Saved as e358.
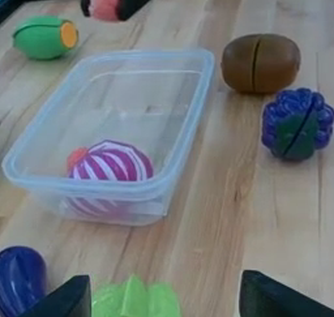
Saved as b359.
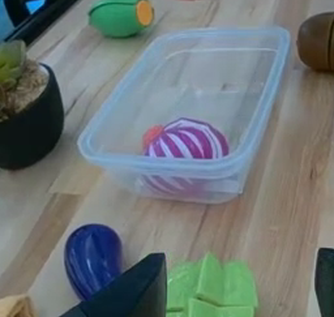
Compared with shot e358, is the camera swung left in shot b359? yes
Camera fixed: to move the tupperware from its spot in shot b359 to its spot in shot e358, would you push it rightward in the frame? no
